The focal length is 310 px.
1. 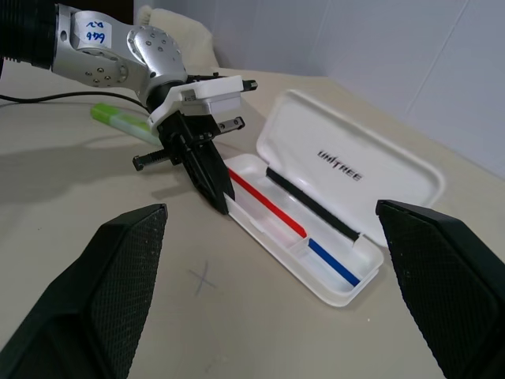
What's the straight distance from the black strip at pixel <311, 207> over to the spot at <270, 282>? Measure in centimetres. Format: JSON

{"value_cm": 10.5}

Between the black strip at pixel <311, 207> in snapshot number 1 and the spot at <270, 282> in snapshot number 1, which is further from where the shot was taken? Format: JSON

{"value": "black strip at pixel <311, 207> in snapshot number 1"}

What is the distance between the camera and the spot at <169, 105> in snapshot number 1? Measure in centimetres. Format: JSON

{"value_cm": 27.9}

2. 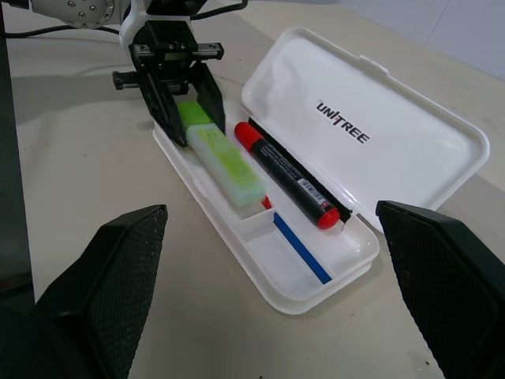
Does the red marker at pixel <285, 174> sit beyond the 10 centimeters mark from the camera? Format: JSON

{"value": true}

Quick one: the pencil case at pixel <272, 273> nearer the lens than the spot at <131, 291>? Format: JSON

{"value": false}

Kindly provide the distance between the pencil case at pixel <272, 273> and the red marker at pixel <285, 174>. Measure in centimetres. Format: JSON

{"value_cm": 8.1}

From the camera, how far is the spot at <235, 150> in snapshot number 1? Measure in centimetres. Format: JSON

{"value_cm": 40.8}

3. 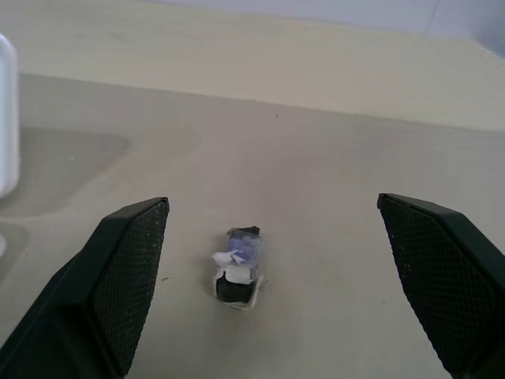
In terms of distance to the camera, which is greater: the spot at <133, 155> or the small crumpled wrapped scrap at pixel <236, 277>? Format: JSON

{"value": "spot at <133, 155>"}

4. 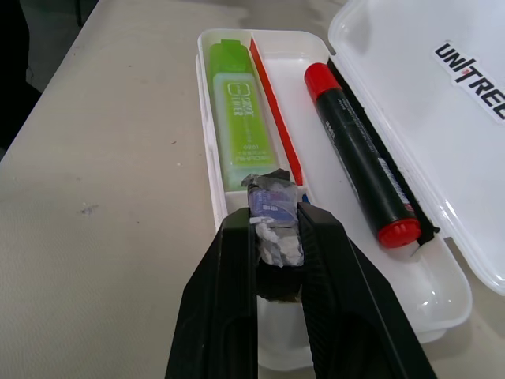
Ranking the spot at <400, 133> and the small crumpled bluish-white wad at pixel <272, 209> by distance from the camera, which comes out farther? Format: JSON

{"value": "spot at <400, 133>"}

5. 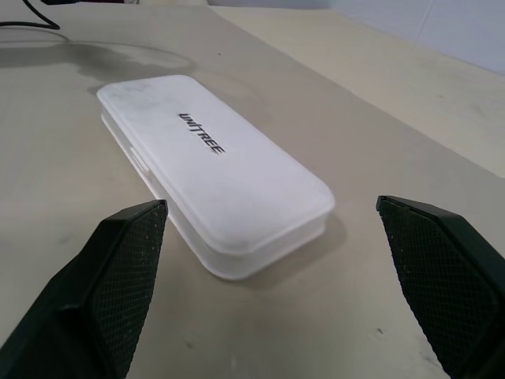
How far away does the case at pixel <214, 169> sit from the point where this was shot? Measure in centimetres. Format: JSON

{"value_cm": 19.5}

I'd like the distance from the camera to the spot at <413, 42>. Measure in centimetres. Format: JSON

{"value_cm": 62.0}

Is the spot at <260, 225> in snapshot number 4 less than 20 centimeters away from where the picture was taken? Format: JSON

{"value": true}

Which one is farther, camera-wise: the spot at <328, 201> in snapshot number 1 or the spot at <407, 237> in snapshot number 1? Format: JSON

{"value": "spot at <328, 201> in snapshot number 1"}

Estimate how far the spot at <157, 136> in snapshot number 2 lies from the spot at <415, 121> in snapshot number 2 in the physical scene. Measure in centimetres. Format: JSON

{"value_cm": 19.1}

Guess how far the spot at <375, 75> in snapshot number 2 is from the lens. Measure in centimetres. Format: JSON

{"value_cm": 22.7}

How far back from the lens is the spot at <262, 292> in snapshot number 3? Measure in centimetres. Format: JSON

{"value_cm": 15.6}

